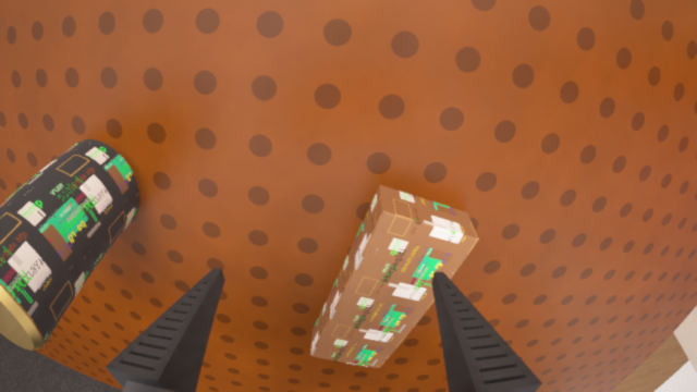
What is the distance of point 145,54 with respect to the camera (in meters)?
0.15

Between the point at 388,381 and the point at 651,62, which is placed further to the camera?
the point at 388,381

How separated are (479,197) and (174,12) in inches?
7.87

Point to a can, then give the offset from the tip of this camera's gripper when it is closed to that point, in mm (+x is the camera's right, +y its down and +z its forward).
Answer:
[60,236], offset (-129, -12, -6)

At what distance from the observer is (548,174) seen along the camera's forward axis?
18.6cm

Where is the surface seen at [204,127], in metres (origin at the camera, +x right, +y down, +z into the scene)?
(-0.080, -0.038, 0.175)

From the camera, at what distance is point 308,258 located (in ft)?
0.73

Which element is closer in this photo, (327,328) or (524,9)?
(524,9)

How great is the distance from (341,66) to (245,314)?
0.21 m

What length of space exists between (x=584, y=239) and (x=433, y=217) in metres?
0.14

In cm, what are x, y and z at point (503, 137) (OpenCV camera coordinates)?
(8.6, -3.2, 17.5)

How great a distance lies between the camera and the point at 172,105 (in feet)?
0.55

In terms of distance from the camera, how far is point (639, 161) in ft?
0.58

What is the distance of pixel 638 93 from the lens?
15.2 cm

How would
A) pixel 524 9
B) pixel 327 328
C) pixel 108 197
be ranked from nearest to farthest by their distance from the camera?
pixel 524 9
pixel 108 197
pixel 327 328

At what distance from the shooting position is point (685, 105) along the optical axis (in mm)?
151

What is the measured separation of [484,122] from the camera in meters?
0.17

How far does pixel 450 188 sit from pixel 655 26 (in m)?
0.17

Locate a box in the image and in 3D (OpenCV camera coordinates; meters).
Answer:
(390, 277), at (0.024, 0.047, 0.194)
